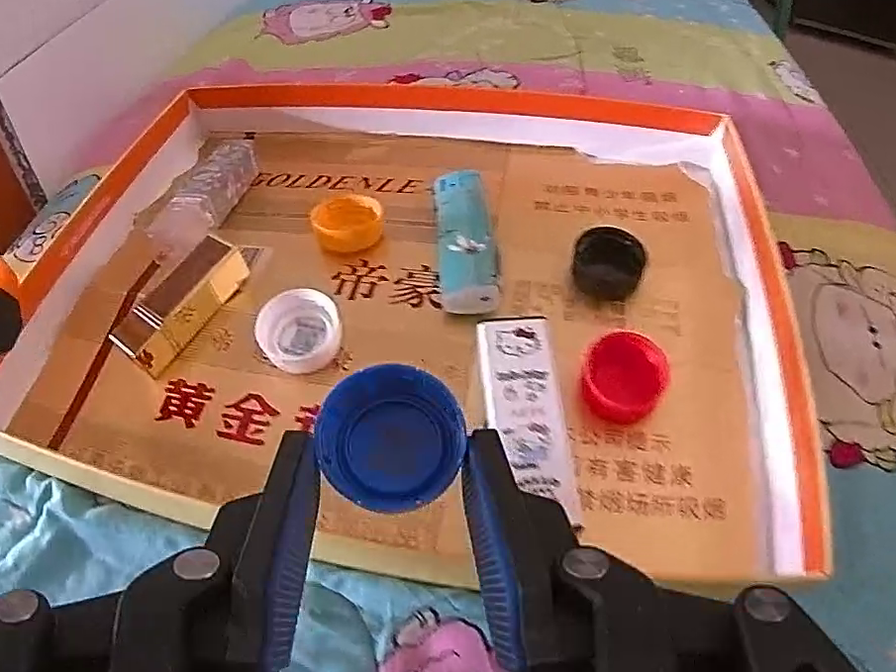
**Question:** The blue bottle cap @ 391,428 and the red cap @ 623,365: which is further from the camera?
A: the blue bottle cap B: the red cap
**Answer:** B

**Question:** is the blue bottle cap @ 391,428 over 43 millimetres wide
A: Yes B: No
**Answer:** B

